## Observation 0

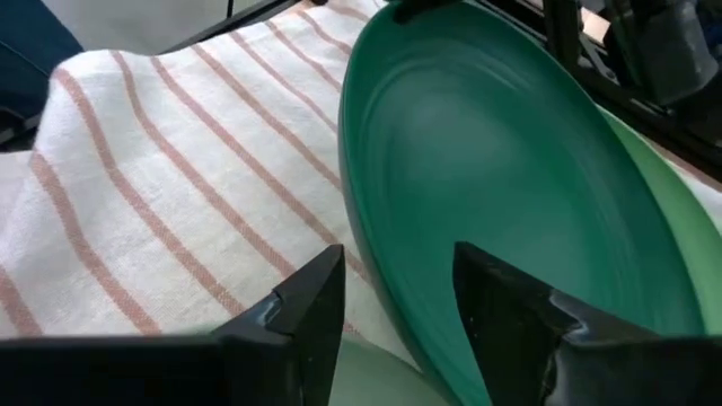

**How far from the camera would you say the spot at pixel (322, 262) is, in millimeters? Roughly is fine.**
about 92 mm

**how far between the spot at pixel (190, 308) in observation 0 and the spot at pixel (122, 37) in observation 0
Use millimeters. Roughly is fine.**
about 1217 mm

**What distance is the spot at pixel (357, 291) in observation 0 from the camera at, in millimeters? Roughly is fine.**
about 203 mm

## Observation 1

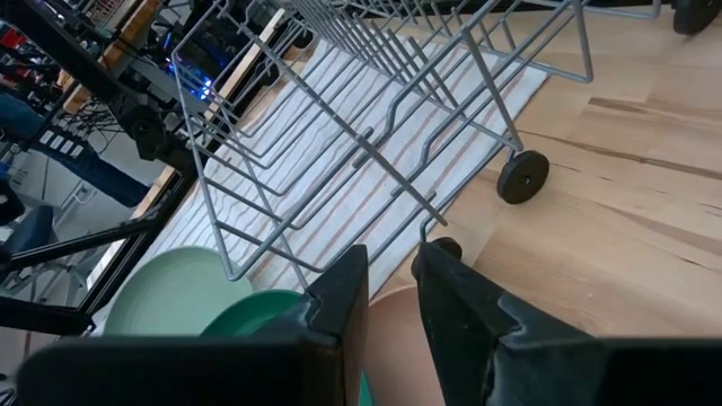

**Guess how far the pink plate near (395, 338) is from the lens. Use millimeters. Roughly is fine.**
about 313 mm

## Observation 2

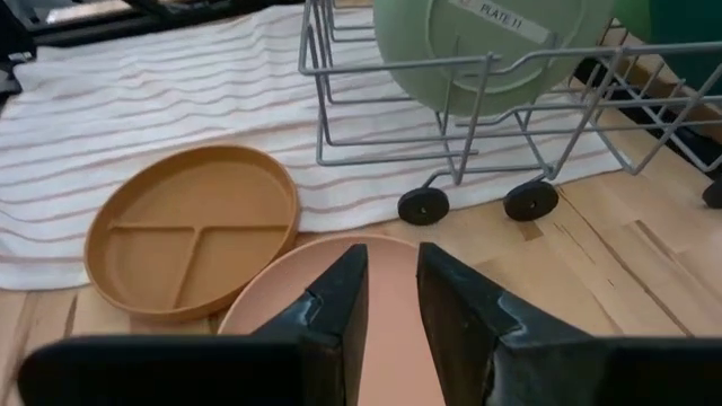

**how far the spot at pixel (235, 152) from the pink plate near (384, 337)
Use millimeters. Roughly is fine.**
about 240 mm

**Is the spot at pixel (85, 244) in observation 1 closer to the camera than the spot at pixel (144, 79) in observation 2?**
no

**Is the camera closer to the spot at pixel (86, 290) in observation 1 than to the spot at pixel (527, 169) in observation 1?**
no

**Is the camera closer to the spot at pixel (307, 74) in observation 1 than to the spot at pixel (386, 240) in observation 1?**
no

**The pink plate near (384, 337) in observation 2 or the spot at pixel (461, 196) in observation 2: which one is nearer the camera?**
the pink plate near (384, 337) in observation 2

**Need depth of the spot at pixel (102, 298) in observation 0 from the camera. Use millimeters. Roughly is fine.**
about 167 mm

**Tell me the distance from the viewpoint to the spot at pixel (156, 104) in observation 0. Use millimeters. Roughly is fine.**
about 229 mm

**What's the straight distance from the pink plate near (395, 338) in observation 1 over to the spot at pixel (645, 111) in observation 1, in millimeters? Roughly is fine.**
about 269 mm

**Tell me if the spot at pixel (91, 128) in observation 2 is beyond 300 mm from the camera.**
yes

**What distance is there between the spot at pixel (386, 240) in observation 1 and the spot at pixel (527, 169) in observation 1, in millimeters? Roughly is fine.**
about 145 mm

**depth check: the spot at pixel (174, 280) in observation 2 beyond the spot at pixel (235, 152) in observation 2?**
no

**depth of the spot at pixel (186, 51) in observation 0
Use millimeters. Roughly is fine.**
about 257 mm

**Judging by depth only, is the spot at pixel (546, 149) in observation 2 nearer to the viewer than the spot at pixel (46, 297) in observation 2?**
no

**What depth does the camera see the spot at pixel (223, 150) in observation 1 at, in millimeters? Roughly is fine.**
about 678 mm

